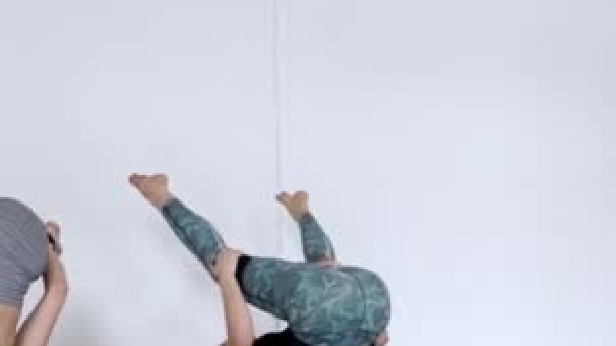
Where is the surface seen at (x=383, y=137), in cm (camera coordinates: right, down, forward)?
(37, -17, 547)

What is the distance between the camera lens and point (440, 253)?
17.6ft

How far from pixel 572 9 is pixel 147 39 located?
2112 mm

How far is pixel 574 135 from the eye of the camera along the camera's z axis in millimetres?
5513

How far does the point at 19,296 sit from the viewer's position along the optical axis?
9.42ft

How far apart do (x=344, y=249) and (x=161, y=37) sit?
140 centimetres

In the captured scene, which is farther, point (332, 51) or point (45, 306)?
point (332, 51)

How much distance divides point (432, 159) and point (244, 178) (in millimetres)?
917

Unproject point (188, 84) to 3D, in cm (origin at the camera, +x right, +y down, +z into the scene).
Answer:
(-60, -44, 549)

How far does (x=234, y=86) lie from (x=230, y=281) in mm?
1760

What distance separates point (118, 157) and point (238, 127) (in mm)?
611

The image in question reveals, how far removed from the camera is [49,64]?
215 inches

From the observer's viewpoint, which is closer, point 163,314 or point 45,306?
point 45,306

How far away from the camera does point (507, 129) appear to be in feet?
18.0

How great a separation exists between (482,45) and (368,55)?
56 centimetres

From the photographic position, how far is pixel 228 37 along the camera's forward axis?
5.55 m

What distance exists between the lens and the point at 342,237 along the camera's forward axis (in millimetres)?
5358

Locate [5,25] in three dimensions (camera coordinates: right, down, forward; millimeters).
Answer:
(-1525, -745, 5482)

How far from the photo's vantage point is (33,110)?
5396 mm

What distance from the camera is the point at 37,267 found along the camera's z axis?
2.93 metres
